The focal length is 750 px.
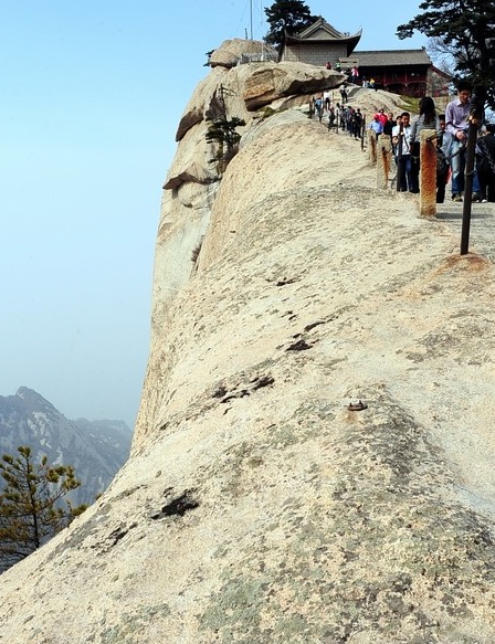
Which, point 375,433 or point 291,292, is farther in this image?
point 291,292

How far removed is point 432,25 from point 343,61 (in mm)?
11830

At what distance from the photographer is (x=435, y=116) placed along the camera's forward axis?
12164mm

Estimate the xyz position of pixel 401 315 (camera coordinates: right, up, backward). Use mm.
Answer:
(1518, 65, -7353)

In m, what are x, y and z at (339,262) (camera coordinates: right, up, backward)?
(1.16, 0.75, -9.38)

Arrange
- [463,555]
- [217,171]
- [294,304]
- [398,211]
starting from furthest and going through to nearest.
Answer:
[217,171]
[398,211]
[294,304]
[463,555]

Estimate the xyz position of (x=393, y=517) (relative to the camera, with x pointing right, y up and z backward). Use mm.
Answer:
(801, -1069, -4075)

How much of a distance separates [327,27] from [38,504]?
36573 millimetres

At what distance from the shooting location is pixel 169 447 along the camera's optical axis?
618cm

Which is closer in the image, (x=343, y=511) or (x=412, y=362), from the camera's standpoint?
(x=343, y=511)

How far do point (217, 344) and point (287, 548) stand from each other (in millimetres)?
4499

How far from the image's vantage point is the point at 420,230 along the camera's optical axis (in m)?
10.0

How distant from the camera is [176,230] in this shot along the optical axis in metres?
36.7

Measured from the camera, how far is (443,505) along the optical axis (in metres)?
4.16

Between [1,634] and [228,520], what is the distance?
1.44 m

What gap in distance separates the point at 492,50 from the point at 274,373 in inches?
1340

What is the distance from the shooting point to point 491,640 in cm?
329

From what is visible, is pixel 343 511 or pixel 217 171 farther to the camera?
pixel 217 171

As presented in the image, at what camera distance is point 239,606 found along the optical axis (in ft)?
12.3

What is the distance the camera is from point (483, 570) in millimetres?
3640

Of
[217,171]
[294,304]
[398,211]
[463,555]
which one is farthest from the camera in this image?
[217,171]

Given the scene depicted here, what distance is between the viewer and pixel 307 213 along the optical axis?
11742 mm

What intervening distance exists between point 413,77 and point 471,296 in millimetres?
47540
